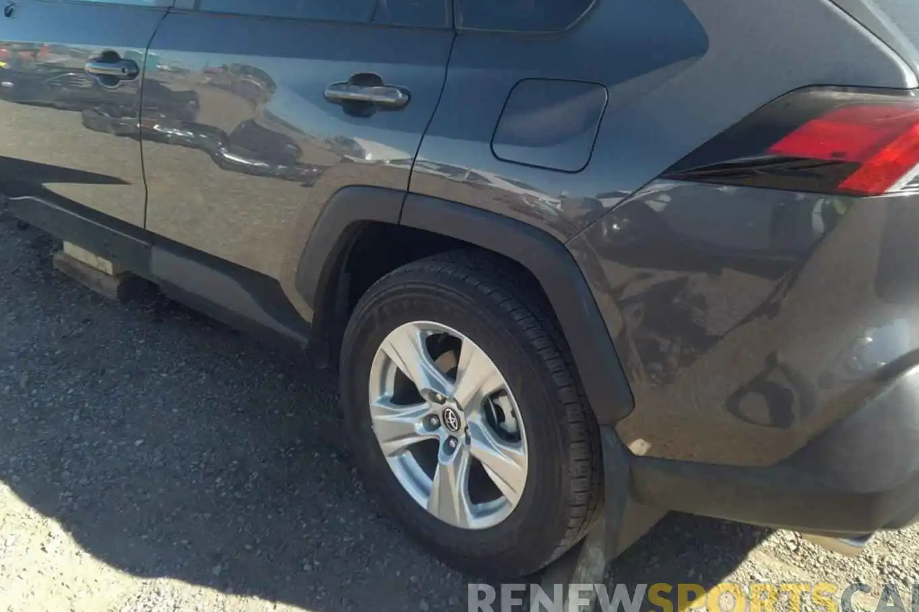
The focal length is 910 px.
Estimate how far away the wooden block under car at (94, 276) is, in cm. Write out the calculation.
Endpoints: (58, 250), (139, 297)
True size ≈ 38.6 cm
Size in the image = √((139 - 58)² + (297 - 250)²) = 94 px
Depth = focal length × true size / size in the image = 910 × 38.6 / 94 = 373.7 cm
